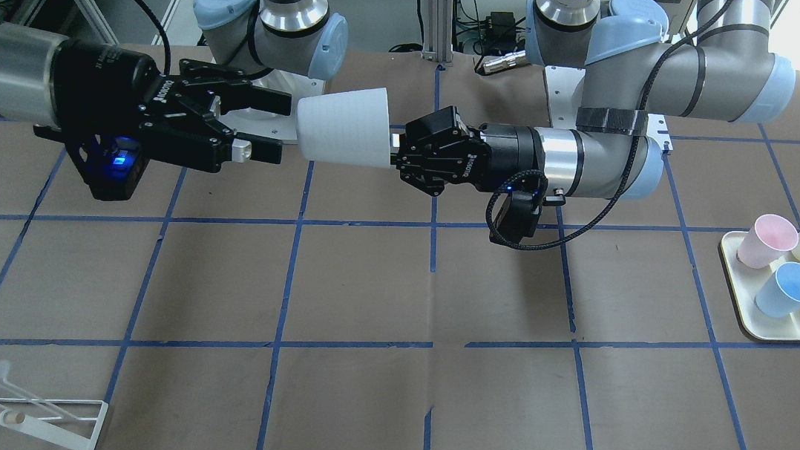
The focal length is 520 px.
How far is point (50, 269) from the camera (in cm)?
88.4
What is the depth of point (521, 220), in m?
0.528
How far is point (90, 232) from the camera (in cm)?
92.7
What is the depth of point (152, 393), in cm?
79.5
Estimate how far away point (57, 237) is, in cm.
91.5
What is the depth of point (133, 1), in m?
2.546
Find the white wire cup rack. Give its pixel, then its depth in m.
(44, 446), 0.744 m
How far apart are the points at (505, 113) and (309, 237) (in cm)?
48.7
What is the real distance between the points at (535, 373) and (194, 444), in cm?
52.3
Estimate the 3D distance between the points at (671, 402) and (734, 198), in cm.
46.1
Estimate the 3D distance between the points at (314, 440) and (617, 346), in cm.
50.4
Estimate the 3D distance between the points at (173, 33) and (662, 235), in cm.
226.5
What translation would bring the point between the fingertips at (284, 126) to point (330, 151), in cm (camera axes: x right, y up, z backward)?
4.4, -2.4, 0.0
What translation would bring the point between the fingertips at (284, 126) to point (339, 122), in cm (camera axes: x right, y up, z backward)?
5.6, 0.0, 1.5
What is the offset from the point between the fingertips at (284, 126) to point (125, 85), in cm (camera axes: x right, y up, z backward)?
-10.0, 1.3, 7.6
